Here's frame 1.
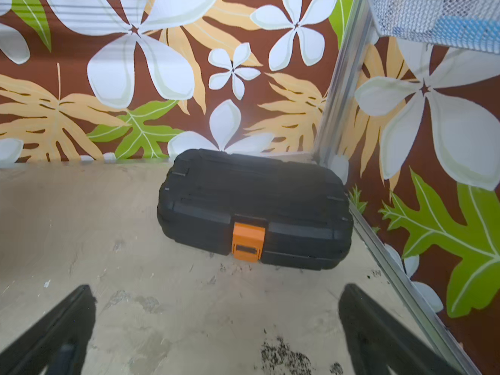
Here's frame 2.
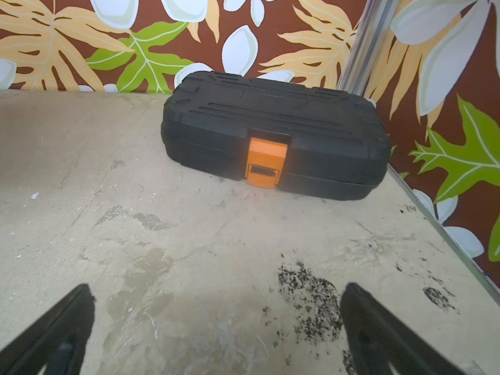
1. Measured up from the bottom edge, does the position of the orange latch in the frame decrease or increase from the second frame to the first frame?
decrease
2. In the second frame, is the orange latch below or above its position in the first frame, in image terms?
above
